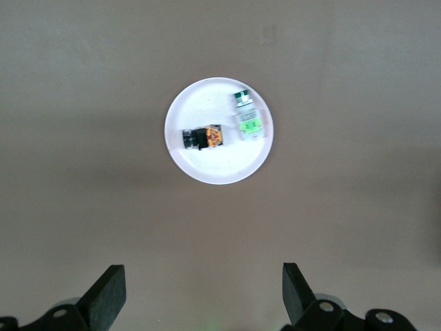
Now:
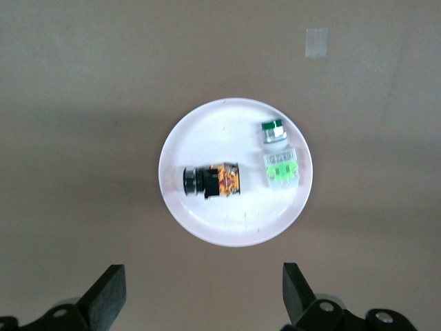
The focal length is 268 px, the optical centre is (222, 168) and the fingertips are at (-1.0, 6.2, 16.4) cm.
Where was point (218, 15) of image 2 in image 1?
[198, 19]
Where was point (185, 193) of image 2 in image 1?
[185, 147]
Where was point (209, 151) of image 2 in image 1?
[200, 117]
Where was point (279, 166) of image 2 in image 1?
[248, 122]
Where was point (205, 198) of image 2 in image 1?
[199, 150]
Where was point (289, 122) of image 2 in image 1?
[253, 92]
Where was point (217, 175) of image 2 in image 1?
[206, 132]
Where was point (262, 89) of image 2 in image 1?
[233, 70]
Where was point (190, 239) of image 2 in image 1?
[191, 182]
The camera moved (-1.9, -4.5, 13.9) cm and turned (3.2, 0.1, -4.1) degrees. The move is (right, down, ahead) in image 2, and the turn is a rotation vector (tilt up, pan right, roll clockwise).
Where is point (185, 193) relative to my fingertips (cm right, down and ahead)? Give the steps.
Match in image 1: (185, 147)
Lens distortion: small
With the camera's turn undone = (185, 147) rotated by (-3.2, -0.1, 4.1) degrees = (186, 159)
Disparity in y = 159 - 193 = -34 px
Pixels from centre = 159 - 168 = -9 px
Depth = (focal length * move down - pixels from centre * move ahead) / disparity = (268 * (-4.5) - (-9) * 13.9) / (-34) = (-1206 - (-125.1)) / (-34) = -1080.9 / (-34) = 31.8 cm
Right of the camera = (x - centre x) * depth / focal length = (185 - 222) * 31.8 / 268 = -4.4 cm
Down from the camera = (y - centre y) * depth / focal length = (193 - 168) * 31.8 / 268 = 3.0 cm
Offset = (right, down, depth) - fingertips = (-4.4, 3.0, 31.8) - (-1.0, 6.2, 16.4) = (-3.4, -3.2, 15.4) cm
Between the fingers? no
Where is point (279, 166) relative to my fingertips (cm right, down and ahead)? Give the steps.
Match in image 1: (248, 122)
Lens distortion: small
With the camera's turn undone = (248, 122) rotated by (-3.2, -0.1, 4.1) degrees = (250, 139)
Disparity in x = 250 - 279 = -29 px
Pixels from centre = 250 - 222 = 28 px
Depth = (focal length * move right - pixels from centre * move ahead) / disparity = (268 * (-1.9) - 28 * 13.9) / (-29) = (-509.2 - 389.2) / (-29) = -898.4 / (-29) = 31.0 cm
Right of the camera = (x - centre x) * depth / focal length = (279 - 222) * 31.0 / 268 = 6.6 cm
Down from the camera = (y - centre y) * depth / focal length = (166 - 168) * 31.0 / 268 = -0.2 cm
Offset = (right, down, depth) - fingertips = (6.6, -0.2, 31.0) - (-1.0, 6.2, 16.4) = (7.6, -6.4, 14.6) cm
Between the fingers? no
